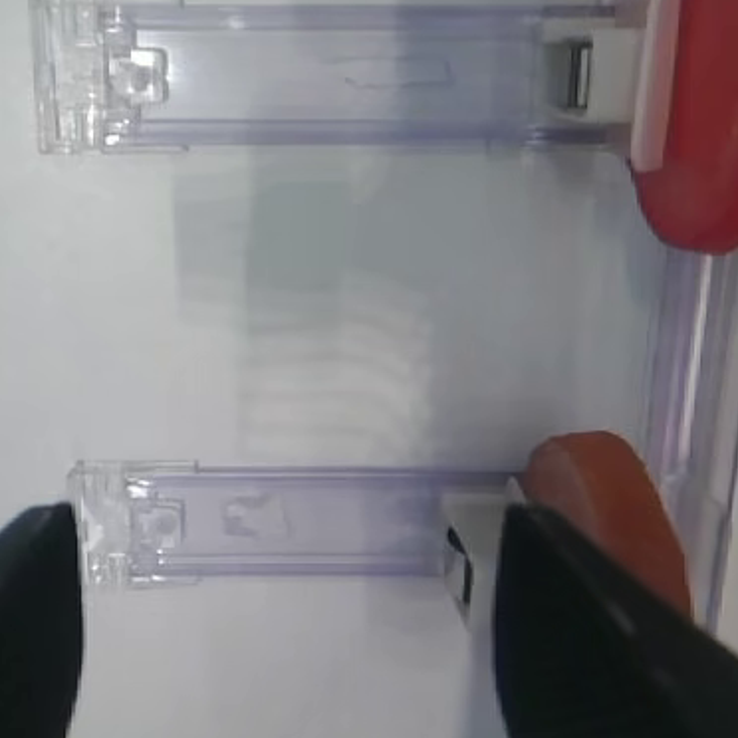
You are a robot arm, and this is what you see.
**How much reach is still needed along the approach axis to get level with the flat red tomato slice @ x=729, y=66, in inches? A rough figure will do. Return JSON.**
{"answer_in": 3}

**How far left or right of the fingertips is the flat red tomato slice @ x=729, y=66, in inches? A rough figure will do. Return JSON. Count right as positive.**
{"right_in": 3}

